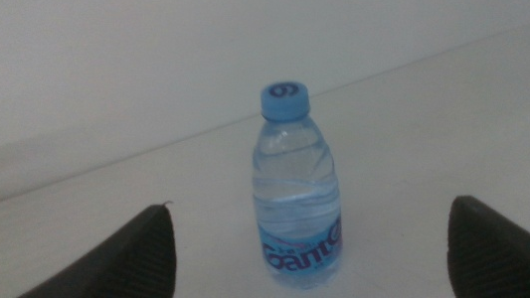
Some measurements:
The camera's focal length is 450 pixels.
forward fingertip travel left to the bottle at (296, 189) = 15.3 cm.
